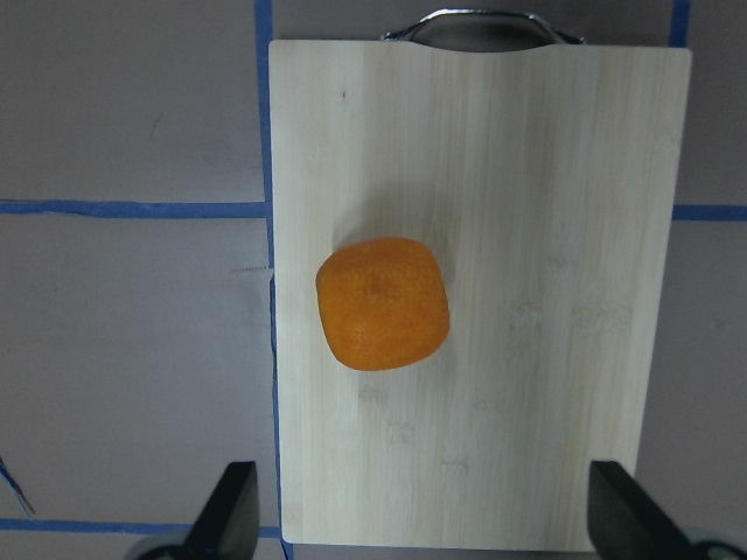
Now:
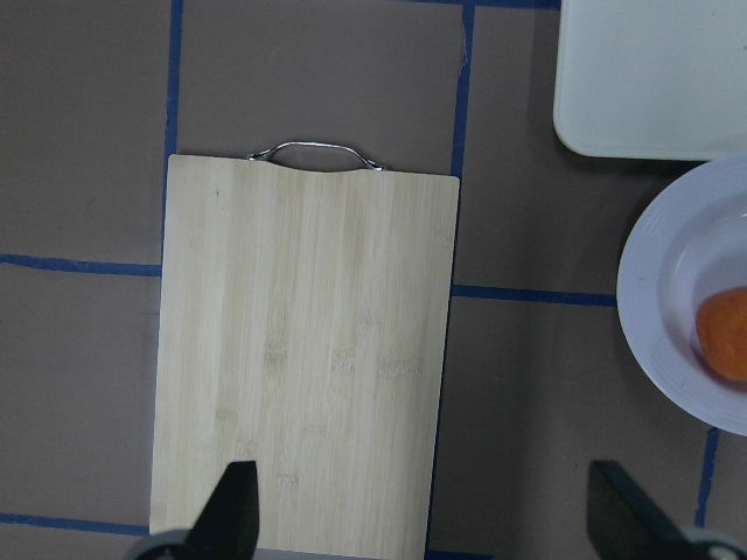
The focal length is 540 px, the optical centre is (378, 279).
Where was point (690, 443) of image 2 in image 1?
out of view
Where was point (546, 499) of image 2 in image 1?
out of view
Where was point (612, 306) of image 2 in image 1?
out of view
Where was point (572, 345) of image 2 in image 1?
out of view
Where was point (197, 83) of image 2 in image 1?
out of view
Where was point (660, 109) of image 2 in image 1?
out of view
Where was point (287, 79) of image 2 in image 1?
out of view
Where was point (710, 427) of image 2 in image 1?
out of view
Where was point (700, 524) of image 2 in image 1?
out of view
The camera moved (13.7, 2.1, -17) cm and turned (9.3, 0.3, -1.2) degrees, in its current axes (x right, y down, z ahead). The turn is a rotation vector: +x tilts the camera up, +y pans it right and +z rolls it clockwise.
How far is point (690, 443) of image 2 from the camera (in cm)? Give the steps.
Match in image 1: out of view, so can't triangulate
Depth ≈ 47.0 cm
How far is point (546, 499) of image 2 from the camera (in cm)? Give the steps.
Match in image 1: out of view, so can't triangulate
Depth ≈ 47.7 cm
